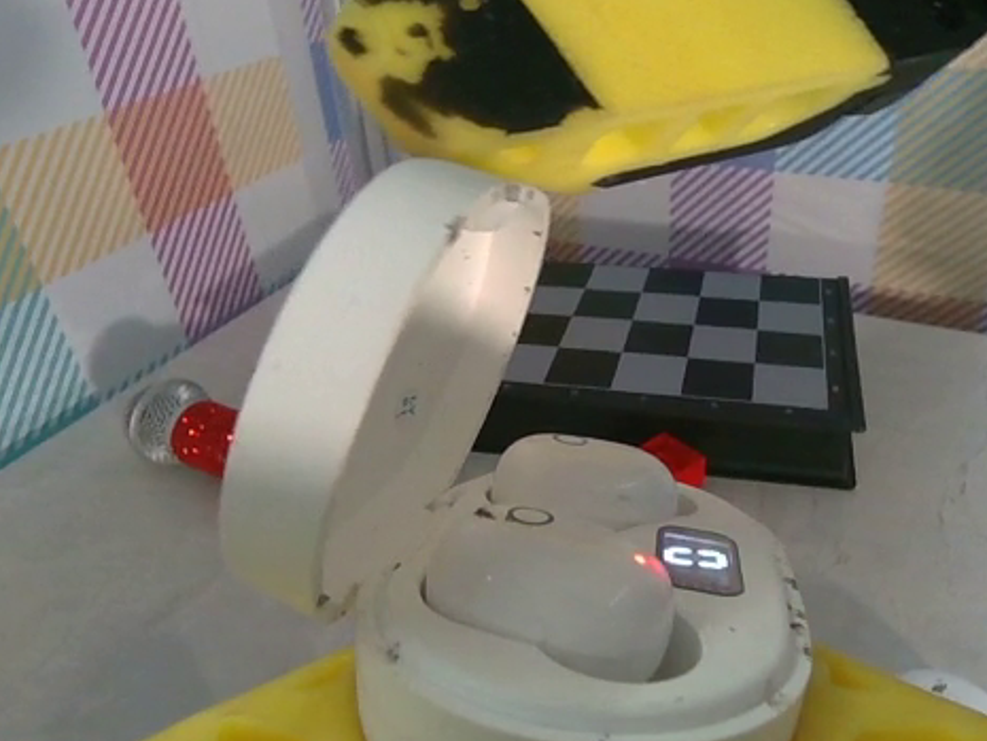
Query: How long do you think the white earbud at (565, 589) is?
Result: approx. 2 cm
